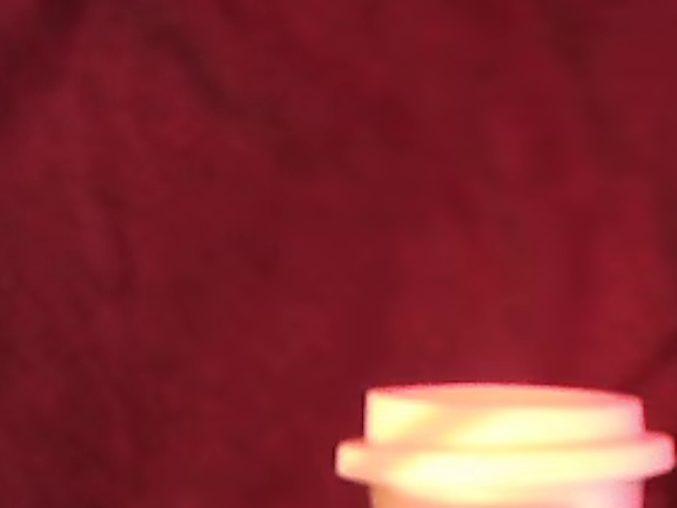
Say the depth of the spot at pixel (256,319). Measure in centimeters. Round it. The camera is 25 cm from the spot at pixel (256,319).
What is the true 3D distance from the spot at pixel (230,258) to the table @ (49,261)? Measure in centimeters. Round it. It comes to 4 cm.
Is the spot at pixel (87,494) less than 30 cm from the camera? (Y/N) Y.
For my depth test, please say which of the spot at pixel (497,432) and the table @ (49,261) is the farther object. I think the table @ (49,261).
